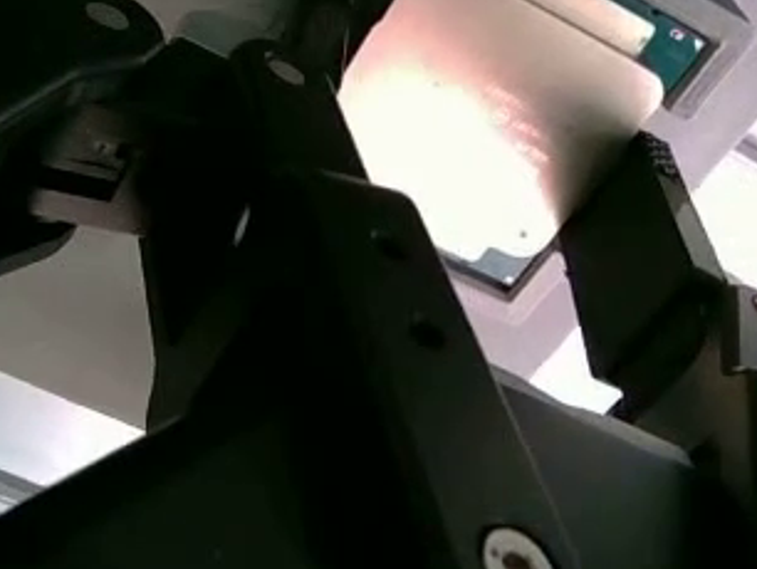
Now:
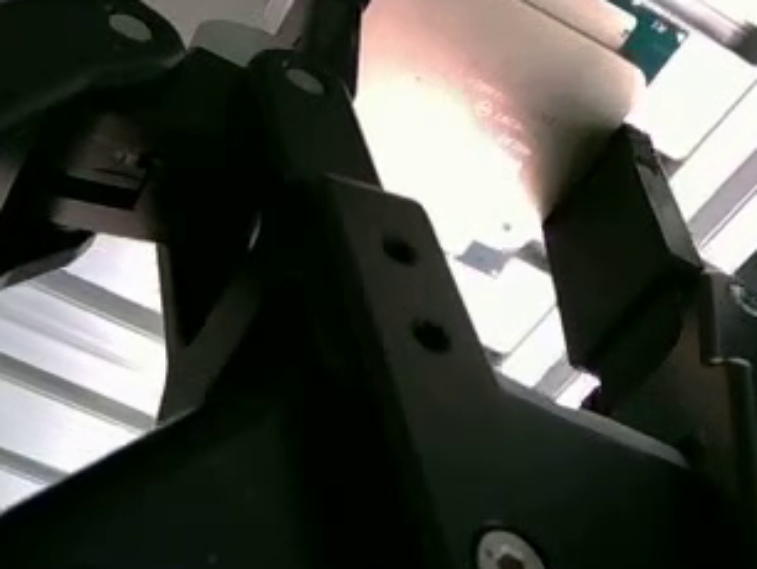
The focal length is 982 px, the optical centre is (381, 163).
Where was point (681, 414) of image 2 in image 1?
on the gripper
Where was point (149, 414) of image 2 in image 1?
out of view
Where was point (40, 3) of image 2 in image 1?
on the gripper
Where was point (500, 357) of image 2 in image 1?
hidden
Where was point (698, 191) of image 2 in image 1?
out of view
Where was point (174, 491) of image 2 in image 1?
on the gripper
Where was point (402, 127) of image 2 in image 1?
hidden
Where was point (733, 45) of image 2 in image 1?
out of view
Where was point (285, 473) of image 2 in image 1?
on the gripper
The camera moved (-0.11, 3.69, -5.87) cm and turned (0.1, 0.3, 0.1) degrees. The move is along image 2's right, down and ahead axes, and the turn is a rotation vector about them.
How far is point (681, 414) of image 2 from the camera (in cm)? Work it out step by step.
Same point in image 1: it moves with the camera, so can't triangulate
Estimated depth ≈ 10.5 cm
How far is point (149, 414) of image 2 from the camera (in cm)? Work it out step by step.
Same point in image 1: out of view, so can't triangulate
Estimated depth ≈ 30.9 cm
